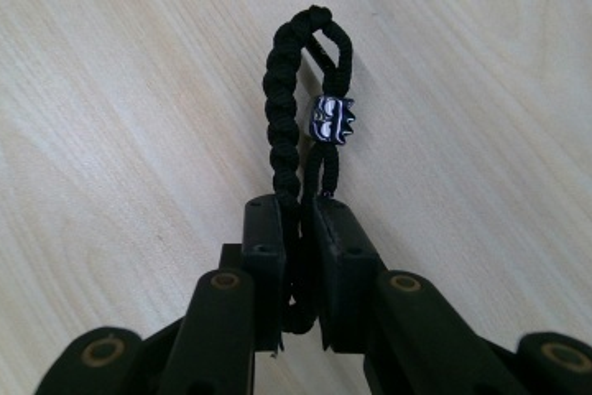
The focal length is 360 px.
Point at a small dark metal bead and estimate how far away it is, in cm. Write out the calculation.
Location: (333, 120)
Edges: (328, 141), (336, 97)
Size in pixels = √((336 - 328)² + (141 - 97)²) = 45 px
Actual size ≈ 1.1 cm
Depth = focal length × actual size / size in pixels = 360 × 1.1 / 45 = 8.8 cm
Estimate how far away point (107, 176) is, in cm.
12.6
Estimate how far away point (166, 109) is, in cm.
12.5
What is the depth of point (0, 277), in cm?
12.8
